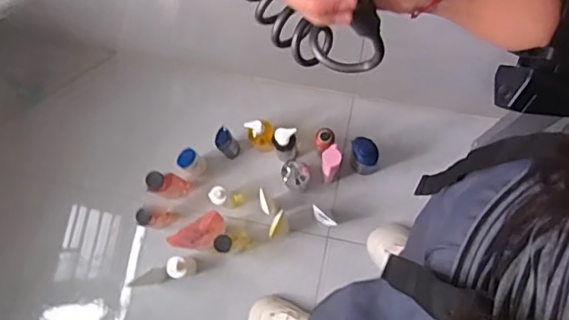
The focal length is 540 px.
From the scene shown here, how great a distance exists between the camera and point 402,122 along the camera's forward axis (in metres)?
1.445

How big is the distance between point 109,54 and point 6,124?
1.078 ft

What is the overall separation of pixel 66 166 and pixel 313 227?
0.687m

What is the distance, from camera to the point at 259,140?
4.607 ft

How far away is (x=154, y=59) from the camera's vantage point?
152.6cm

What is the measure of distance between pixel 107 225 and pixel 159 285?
22.4 centimetres

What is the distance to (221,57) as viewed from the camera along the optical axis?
4.864ft

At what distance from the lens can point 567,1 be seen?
35.6 cm

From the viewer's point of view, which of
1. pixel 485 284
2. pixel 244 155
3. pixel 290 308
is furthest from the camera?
pixel 244 155

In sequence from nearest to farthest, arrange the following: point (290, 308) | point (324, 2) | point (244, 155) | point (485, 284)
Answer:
point (324, 2) < point (485, 284) < point (290, 308) < point (244, 155)

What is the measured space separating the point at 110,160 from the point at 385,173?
0.753 metres

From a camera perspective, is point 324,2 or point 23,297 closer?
point 324,2

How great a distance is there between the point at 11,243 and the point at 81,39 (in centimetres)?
57.8

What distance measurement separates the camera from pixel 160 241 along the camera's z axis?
1.429 metres

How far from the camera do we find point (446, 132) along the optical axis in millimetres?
1430

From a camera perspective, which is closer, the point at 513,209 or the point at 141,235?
the point at 513,209

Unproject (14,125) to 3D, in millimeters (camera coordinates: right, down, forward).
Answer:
(-717, -92, 1434)

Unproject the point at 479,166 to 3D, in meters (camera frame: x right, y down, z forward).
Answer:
(0.196, 0.007, 0.544)

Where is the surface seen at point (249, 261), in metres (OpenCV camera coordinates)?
(-0.093, 0.268, 1.426)

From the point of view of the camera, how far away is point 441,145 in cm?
140.1

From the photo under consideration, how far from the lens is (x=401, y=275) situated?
0.520 meters

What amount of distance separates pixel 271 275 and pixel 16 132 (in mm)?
771
